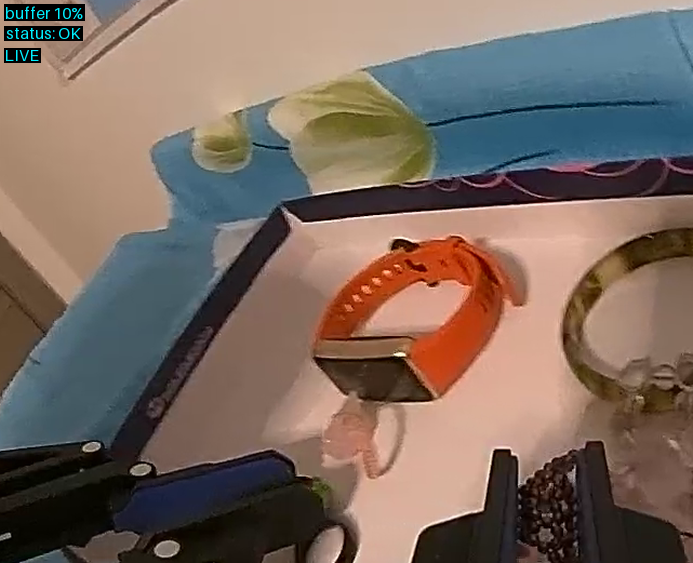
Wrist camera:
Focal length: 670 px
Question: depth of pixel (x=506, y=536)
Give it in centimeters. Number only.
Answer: 8.6

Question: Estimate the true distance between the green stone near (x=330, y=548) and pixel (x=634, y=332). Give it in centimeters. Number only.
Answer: 11.1

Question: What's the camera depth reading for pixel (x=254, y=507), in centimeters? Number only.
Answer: 17.6

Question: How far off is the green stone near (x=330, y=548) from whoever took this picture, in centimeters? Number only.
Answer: 19.0

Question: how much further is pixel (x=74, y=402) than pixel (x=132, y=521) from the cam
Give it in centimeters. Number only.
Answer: 19.8

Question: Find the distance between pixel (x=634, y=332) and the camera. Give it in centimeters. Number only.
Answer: 17.4

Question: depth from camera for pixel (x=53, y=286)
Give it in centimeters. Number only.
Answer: 130.9

